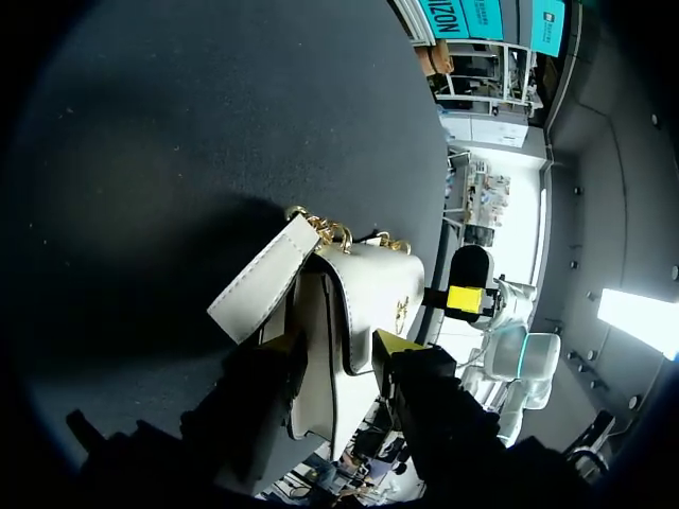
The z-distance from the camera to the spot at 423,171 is 15.2in.
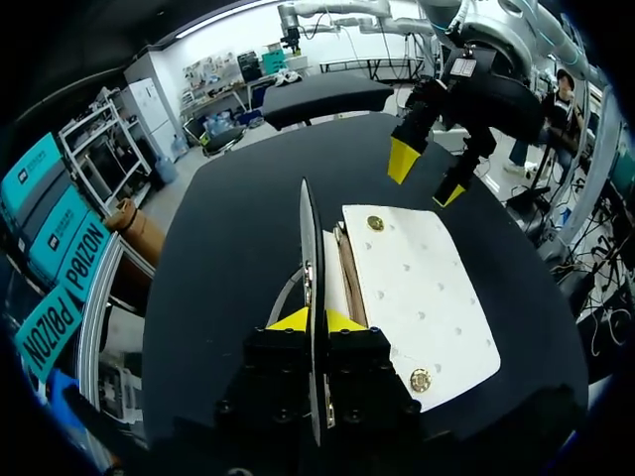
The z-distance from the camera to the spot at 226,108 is 141.7in.
